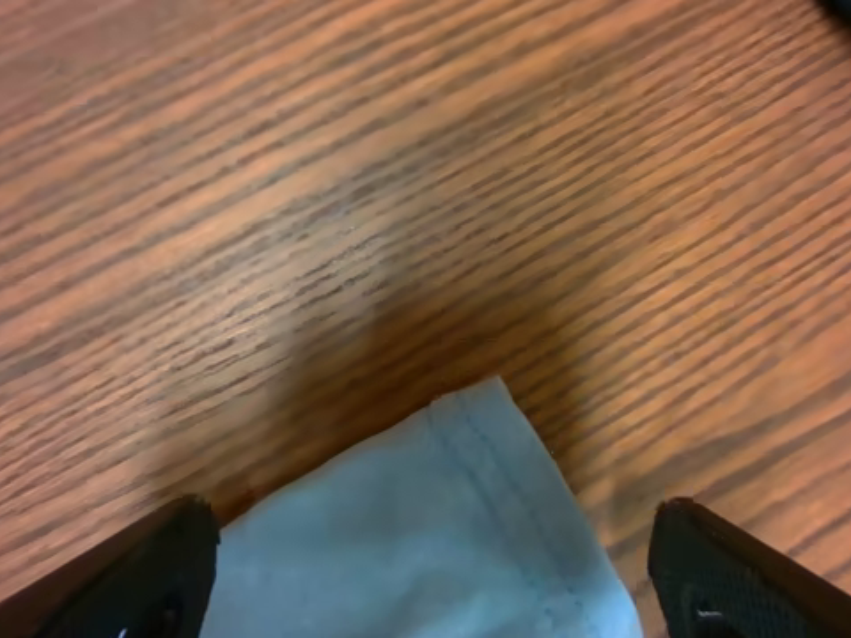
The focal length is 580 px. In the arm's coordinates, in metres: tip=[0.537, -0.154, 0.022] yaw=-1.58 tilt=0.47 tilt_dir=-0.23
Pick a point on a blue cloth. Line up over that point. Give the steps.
Blue cloth: pixel (428, 541)
Going straight down, the gripper lands at: (421, 492)
Error right in the image ≈ 0.001 m
Error up in the image ≈ -0.010 m
Image right, in the arm's axes = (cos(yaw), sin(yaw)) = (cos(-1.58), sin(-1.58)) = (-0.009, -1.000)
Image up, in the arm's axes = (-sin(yaw), cos(yaw)) = (1.000, -0.009)
Move = error right × image right + error up × image up = 0.001 × (-0.009, -1.000) + (-0.010) × (1.000, -0.009) = (-0.010, -0.001) m
New position = tip + move = (0.537, -0.154) + (-0.010, -0.001) = (0.527, -0.155) m
Length of the move = √((-0.010)² + (-0.001)²) = 0.010 m
Lined up before the move (within 0.02 m)? 0.010 < 0.02, so yes
